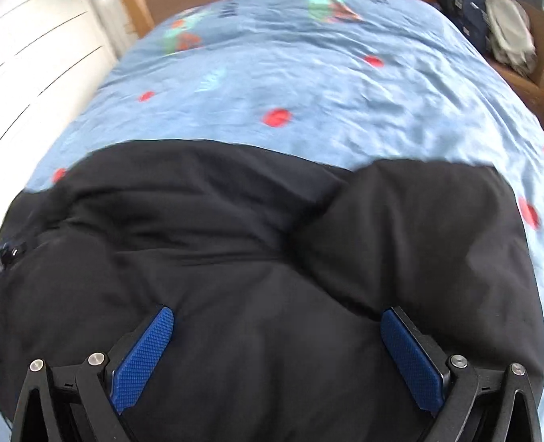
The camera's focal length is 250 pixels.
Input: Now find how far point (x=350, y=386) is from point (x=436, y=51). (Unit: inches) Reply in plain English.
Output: distance from point (x=436, y=51) to point (x=350, y=386) is roughly 28.3 in
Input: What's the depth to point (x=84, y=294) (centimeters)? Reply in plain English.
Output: The distance between the lens and point (x=84, y=294) is 9.7 cm.
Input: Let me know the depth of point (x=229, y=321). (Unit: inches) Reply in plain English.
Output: Along the camera's viewing axis, point (x=229, y=321) is 3.9 in out.
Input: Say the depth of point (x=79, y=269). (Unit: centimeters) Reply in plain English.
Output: Point (x=79, y=269) is at a depth of 10.3 cm.
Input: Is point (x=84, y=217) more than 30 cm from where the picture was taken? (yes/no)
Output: No.
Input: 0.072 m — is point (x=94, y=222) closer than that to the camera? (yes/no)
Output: No.
